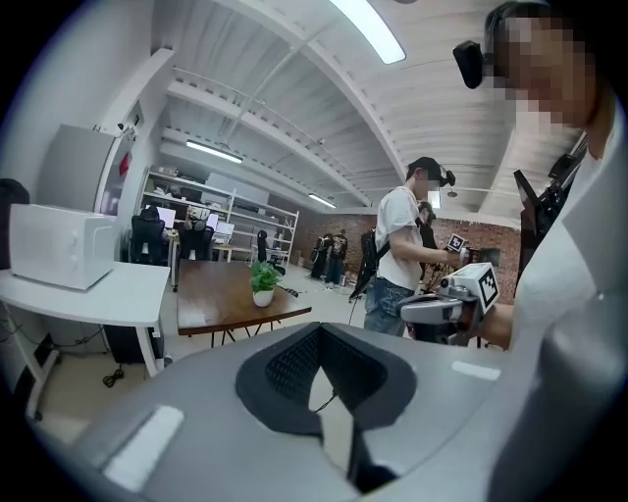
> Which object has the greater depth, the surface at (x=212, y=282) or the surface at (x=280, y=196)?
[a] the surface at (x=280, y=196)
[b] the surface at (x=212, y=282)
[a] the surface at (x=280, y=196)
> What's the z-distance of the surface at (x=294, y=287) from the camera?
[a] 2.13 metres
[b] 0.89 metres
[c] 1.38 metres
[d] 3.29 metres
[d] 3.29 metres
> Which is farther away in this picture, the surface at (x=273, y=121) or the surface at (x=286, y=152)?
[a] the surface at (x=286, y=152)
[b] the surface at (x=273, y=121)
[a] the surface at (x=286, y=152)
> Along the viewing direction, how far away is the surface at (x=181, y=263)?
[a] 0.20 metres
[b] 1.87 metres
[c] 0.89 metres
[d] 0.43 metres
[c] 0.89 metres
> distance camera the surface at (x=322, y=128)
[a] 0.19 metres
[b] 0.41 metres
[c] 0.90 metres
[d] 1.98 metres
[d] 1.98 metres
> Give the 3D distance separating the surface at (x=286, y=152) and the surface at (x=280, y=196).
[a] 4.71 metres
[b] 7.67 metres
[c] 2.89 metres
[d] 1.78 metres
[d] 1.78 metres
